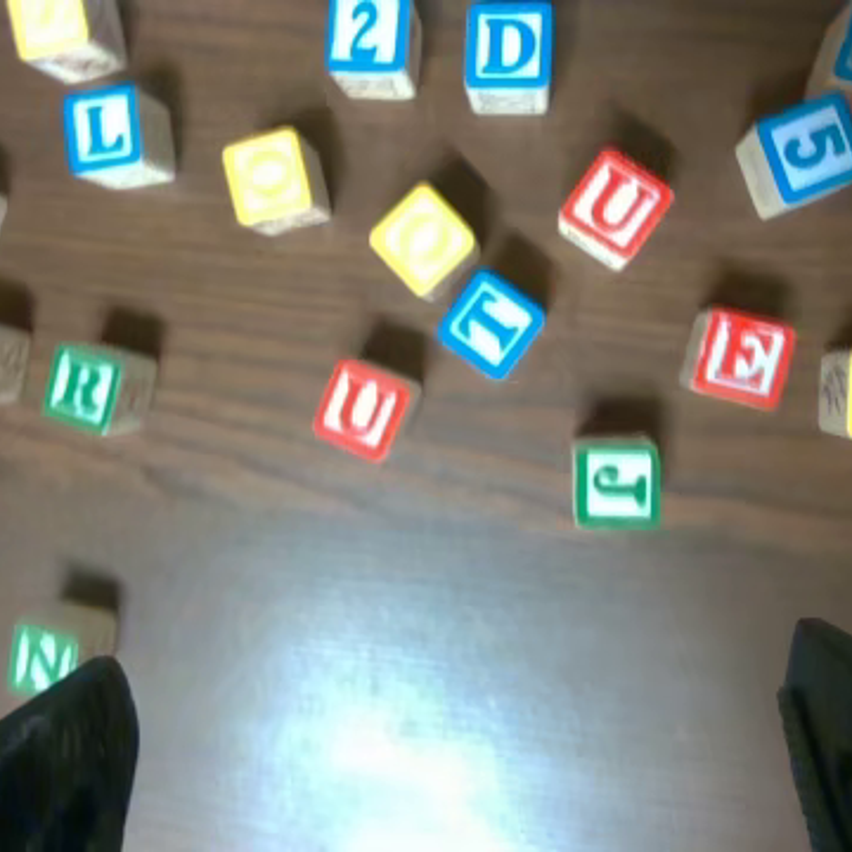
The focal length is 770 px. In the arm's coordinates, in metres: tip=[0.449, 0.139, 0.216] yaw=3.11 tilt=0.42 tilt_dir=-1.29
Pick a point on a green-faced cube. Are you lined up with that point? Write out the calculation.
Green-faced cube: pixel (618, 474)
Spot straight below the gripper: (512, 489)
Offset right in the image ~ 0.041 m
Offset up in the image ~ 0.010 m
Image right, in the arm's axes = (cos(yaw), sin(yaw)) = (cos(3.11), sin(3.11)) = (-1.000, 0.032)
Image up, in the arm's axes = (-sin(yaw), cos(yaw)) = (-0.032, -1.000)
Move = offset right * image right + offset up * image up = 0.041 * (-1.000, 0.032) + 0.010 * (-0.032, -1.000) = (-0.041, -0.009) m
Target = tip + move = (0.449, 0.139) + (-0.041, -0.009) = (0.408, 0.130) m
Length of the move = sqrt((-0.041)**2 + (-0.009)**2) = 0.042 m
Lined up (within 0.02 m)? 0.042 >= 0.02, so no
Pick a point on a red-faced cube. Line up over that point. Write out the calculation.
Red-faced cube: pixel (614, 211)
Spot straight below the gripper: (512, 489)
Offset right in the image ~ 0.038 m
Offset up in the image ~ 0.104 m
Image right, in the arm's axes = (cos(yaw), sin(yaw)) = (cos(3.11), sin(3.11)) = (-1.000, 0.032)
Image up, in the arm's axes = (-sin(yaw), cos(yaw)) = (-0.032, -1.000)
Move = offset right * image right + offset up * image up = 0.038 * (-1.000, 0.032) + 0.104 * (-0.032, -1.000) = (-0.041, -0.103) m
Target = tip + move = (0.449, 0.139) + (-0.041, -0.103) = (0.408, 0.036) m
Length of the move = sqrt((-0.041)**2 + (-0.103)**2) = 0.111 m
Lined up before the move (within 0.02 m)? 0.111 >= 0.02, so no
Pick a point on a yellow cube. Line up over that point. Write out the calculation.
Yellow cube: pixel (424, 244)
Spot straight below the gripper: (512, 489)
Offset right in the image ~ -0.031 m
Offset up in the image ~ 0.094 m
Image right, in the arm's axes = (cos(yaw), sin(yaw)) = (cos(3.11), sin(3.11)) = (-1.000, 0.032)
Image up, in the arm's axes = (-sin(yaw), cos(yaw)) = (-0.032, -1.000)
Move = offset right * image right + offset up * image up = -0.031 * (-1.000, 0.032) + 0.094 * (-0.032, -1.000) = (0.028, -0.095) m
Target = tip + move = (0.449, 0.139) + (0.028, -0.095) = (0.477, 0.044) m
Length of the move = sqrt(0.028**2 + (-0.095)**2) = 0.099 m
Lined up before the move (within 0.02 m)? 0.099 >= 0.02, so no
